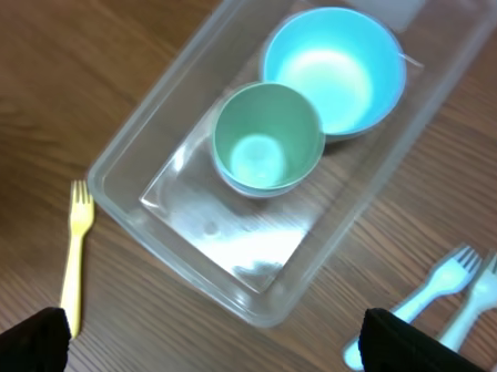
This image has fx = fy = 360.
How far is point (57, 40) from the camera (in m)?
0.42
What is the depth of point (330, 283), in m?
0.34
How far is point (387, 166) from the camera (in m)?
0.26
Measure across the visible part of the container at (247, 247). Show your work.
Physical span ≈ 18.8 cm
Opposite edges: (197, 33), (390, 174)
Span in the image = √((390 − 197)² + (174 − 33)²) = 239 px
